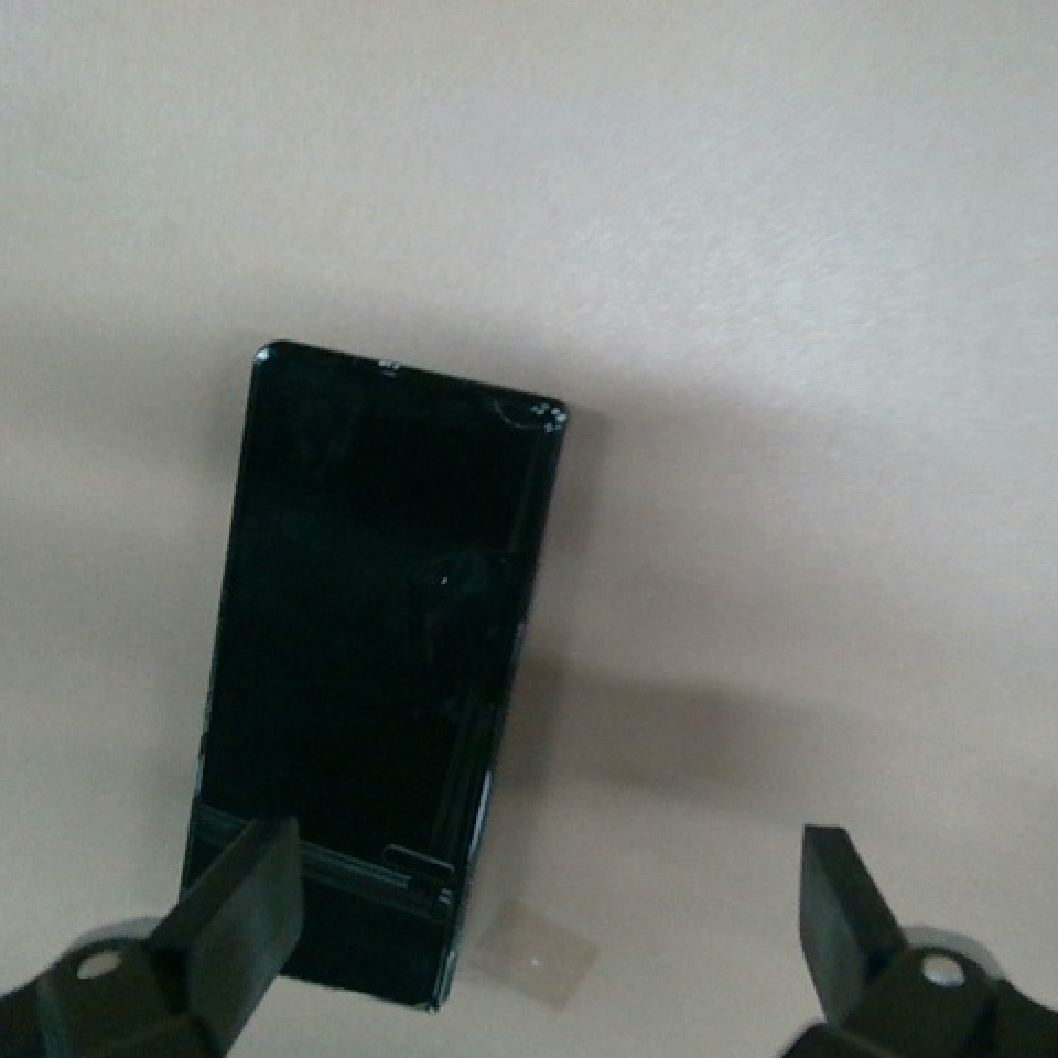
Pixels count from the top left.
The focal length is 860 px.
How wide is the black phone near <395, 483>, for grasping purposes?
6.8 cm
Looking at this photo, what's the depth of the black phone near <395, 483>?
18.7 cm
